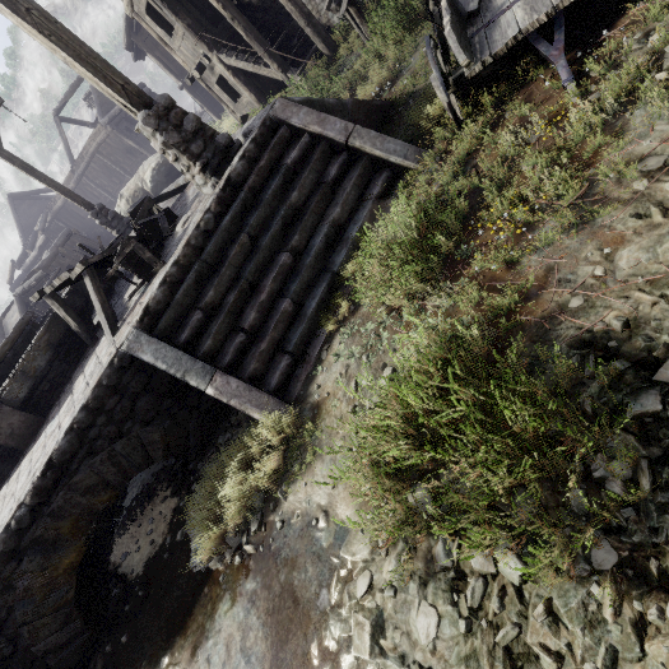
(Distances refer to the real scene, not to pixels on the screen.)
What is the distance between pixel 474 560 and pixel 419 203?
12.4 ft

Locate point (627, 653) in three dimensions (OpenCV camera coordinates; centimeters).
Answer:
(132, 142, 176)

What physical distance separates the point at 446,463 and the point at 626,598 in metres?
1.15

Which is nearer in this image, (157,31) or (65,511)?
(65,511)

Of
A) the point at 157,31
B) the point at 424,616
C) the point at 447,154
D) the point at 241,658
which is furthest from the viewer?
the point at 157,31

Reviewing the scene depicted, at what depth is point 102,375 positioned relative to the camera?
4.97 m

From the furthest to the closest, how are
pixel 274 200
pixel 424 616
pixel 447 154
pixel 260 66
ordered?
pixel 260 66 → pixel 274 200 → pixel 447 154 → pixel 424 616

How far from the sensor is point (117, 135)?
96.5 feet

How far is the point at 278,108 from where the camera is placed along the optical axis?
5657mm

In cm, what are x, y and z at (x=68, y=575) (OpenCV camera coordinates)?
(-309, 281, 497)

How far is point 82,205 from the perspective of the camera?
1383 cm

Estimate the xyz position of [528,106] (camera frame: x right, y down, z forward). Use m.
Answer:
(1.99, -2.34, 4.06)

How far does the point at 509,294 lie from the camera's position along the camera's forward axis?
10.0 feet

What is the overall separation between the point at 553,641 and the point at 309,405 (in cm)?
294

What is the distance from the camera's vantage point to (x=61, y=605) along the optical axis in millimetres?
4965

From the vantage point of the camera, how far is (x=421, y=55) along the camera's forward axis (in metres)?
6.80

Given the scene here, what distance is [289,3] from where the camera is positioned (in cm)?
1083

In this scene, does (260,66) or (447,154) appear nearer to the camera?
(447,154)

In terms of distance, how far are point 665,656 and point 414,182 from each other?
4.55m

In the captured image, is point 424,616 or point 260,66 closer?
point 424,616

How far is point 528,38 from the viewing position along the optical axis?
4094 millimetres

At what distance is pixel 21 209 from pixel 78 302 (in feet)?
126

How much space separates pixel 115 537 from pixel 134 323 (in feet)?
12.2
